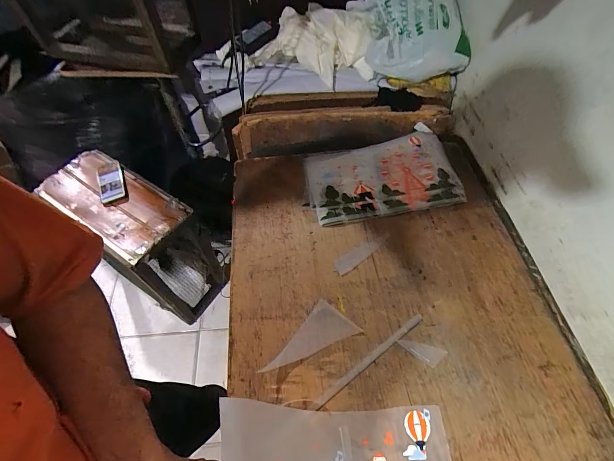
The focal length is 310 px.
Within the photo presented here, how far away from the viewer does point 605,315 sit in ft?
1.714

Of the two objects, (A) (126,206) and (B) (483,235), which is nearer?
(B) (483,235)

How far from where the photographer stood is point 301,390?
51.5 cm

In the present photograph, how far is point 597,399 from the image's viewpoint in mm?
519

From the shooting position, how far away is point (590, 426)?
49.5 centimetres

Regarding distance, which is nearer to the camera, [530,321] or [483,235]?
[530,321]

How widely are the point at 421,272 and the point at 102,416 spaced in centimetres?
55.8

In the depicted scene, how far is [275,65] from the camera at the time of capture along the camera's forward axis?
894mm

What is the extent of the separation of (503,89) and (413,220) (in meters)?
0.377

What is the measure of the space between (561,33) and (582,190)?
29.0 cm

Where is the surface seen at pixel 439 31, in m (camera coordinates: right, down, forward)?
(0.335, -0.504, 0.790)

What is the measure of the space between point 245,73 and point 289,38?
0.503 ft

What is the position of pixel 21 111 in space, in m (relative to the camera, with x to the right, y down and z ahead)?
(-1.032, -0.432, 1.128)

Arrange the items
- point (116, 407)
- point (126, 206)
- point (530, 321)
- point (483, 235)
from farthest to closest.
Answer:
point (126, 206) > point (483, 235) > point (530, 321) > point (116, 407)

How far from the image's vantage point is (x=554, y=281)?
2.015 ft

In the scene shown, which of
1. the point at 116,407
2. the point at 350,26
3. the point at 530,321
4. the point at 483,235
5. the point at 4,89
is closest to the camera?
the point at 116,407

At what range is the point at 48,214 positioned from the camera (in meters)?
0.321

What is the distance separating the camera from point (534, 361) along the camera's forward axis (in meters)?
0.548

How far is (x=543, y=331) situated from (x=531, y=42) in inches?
22.33

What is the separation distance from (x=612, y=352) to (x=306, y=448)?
521 millimetres

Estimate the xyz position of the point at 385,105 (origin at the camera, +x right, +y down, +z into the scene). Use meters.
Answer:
(0.223, -0.356, 0.889)

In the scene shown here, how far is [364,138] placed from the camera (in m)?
0.885

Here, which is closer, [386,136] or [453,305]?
[453,305]
